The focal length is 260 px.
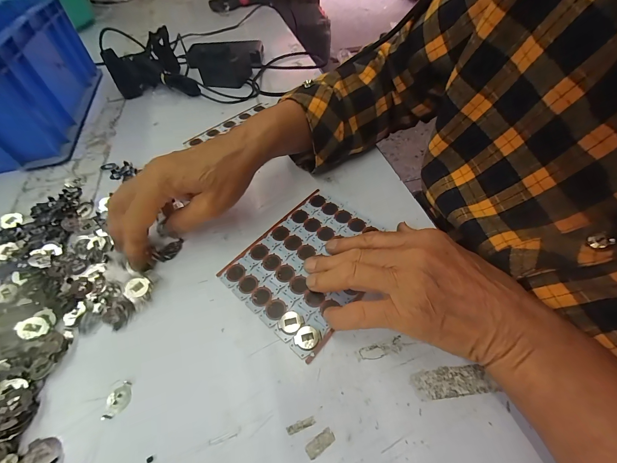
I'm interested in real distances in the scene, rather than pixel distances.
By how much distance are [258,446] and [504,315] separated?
0.586ft

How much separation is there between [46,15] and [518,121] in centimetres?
66.3

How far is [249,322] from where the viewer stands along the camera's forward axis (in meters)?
0.220

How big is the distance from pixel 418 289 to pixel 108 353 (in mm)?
243

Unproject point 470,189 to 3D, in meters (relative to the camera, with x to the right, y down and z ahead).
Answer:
(0.151, -0.039, 0.242)

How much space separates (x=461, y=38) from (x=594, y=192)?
0.162 m

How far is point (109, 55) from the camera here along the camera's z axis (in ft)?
1.414

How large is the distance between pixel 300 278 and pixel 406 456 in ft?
0.472

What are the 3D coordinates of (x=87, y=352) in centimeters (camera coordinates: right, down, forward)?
(-17.9, 9.8, 21.0)

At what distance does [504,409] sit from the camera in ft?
0.583

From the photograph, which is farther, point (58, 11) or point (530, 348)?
point (58, 11)

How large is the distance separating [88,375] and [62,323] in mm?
55

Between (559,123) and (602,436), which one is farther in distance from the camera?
(559,123)

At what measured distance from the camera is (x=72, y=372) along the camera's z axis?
202 millimetres

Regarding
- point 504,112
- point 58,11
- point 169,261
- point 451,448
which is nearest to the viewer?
point 451,448

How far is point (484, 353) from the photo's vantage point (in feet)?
0.530

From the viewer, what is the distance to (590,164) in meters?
0.168

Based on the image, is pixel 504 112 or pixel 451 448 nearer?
pixel 451 448

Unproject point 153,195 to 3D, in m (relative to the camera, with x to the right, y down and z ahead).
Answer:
(-0.123, -0.029, 0.207)

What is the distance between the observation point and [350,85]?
0.933 feet

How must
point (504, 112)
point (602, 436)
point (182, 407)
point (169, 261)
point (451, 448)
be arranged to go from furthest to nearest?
point (169, 261)
point (504, 112)
point (182, 407)
point (451, 448)
point (602, 436)

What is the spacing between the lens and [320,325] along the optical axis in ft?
0.708

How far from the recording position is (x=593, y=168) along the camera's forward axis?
0.548 feet
